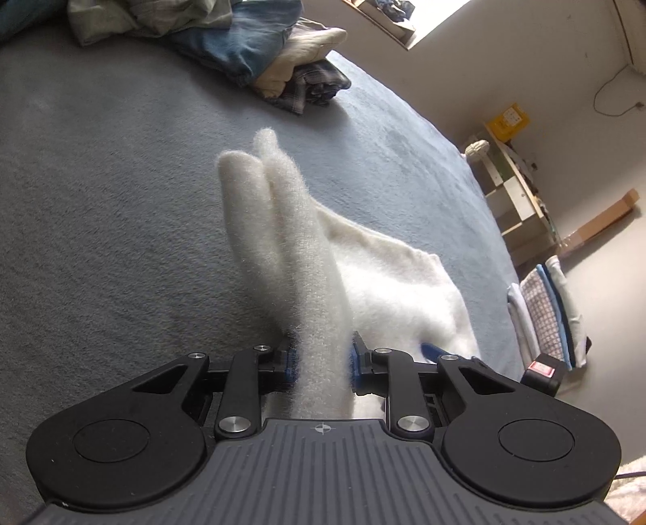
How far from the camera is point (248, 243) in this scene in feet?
0.487

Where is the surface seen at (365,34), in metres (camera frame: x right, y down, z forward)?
(0.217, -1.240, 1.262)

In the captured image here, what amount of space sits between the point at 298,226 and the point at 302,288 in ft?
0.105

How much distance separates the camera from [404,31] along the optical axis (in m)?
1.334

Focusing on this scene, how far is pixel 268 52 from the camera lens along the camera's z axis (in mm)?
383

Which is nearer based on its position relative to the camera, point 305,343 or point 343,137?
point 305,343

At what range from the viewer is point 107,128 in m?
0.227

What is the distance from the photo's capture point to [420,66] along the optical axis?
1.415 meters

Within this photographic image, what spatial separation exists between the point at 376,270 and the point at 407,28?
1.733m

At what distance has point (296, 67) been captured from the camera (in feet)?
1.379

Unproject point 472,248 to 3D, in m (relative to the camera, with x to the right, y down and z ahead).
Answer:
(0.364, -0.043, 0.684)

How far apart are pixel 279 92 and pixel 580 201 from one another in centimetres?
207.7

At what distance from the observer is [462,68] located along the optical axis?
1389mm

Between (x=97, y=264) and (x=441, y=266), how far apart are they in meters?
0.468

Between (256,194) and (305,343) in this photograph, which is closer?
(305,343)

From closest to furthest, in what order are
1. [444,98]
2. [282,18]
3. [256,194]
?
[256,194] < [282,18] < [444,98]

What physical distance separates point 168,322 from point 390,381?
0.185m

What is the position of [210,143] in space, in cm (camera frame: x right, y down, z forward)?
(-13.0, -13.9, 30.8)

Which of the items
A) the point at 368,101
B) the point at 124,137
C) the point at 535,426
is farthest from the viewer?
the point at 368,101

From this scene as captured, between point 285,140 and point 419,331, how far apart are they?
31.1cm

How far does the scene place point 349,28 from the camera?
1.228m

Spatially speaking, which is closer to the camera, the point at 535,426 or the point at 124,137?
the point at 535,426

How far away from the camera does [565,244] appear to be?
58.74 inches
